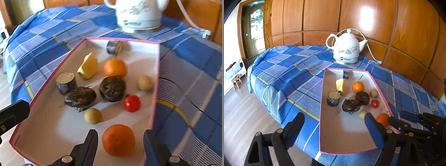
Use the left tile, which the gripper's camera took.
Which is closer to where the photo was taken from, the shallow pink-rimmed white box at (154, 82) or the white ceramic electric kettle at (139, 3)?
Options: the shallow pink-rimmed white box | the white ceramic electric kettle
the shallow pink-rimmed white box
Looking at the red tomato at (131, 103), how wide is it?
1 inch.
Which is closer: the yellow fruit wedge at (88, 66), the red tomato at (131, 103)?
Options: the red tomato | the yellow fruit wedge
the red tomato
